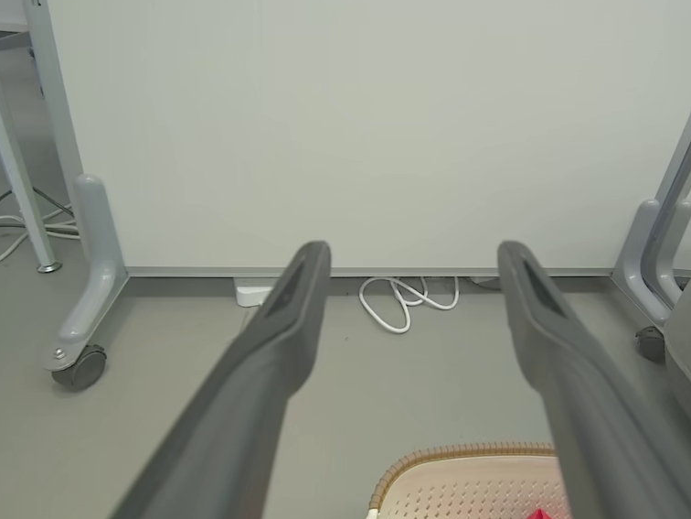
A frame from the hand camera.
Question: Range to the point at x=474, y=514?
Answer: 19.2in.

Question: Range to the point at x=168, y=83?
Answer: 25.1in.

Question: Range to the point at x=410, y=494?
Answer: 18.1in.

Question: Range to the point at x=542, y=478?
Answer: 18.0in.

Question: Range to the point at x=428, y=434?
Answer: 25.1in.

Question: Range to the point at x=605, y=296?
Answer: 34.8in.

